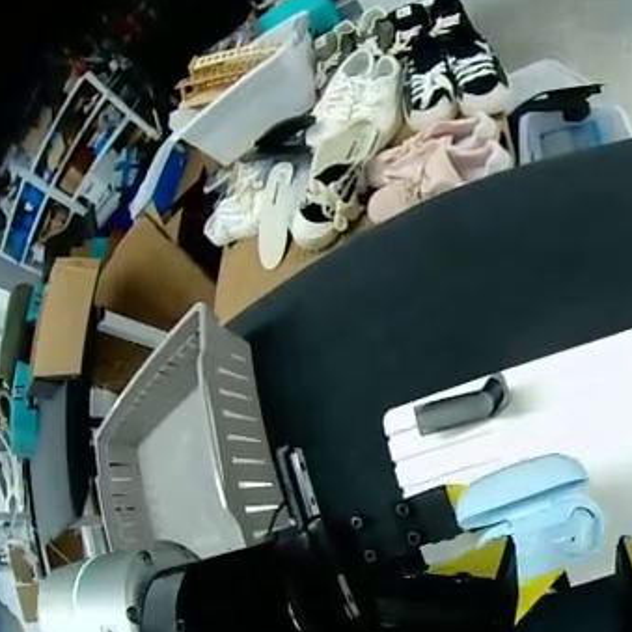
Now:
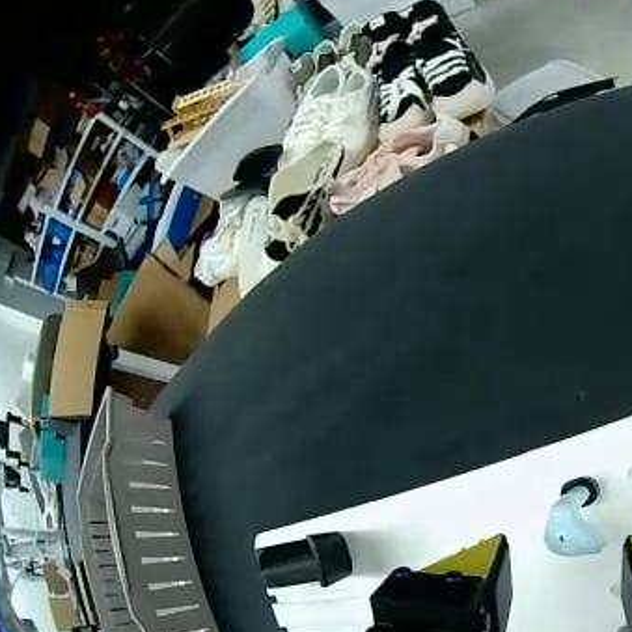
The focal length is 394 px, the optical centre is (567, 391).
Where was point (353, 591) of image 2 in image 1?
[487, 433]
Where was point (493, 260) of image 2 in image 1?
[585, 232]
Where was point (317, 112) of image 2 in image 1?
[349, 91]
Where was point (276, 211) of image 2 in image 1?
[319, 177]
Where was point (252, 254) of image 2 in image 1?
[278, 215]
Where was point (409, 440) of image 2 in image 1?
[535, 330]
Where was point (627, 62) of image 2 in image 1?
[612, 68]
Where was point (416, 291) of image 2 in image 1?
[534, 245]
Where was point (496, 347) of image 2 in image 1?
[591, 280]
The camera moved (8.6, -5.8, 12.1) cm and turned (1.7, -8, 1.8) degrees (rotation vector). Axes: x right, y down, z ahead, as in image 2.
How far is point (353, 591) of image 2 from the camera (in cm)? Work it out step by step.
Match in image 1: (487, 433)
Lens distortion: too large to triangulate
Depth by eye ≈ 15.0 cm
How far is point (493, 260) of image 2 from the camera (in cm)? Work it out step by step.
Match in image 1: (585, 232)
Lens distortion: too large to triangulate
Depth by eye ≈ 17.2 cm
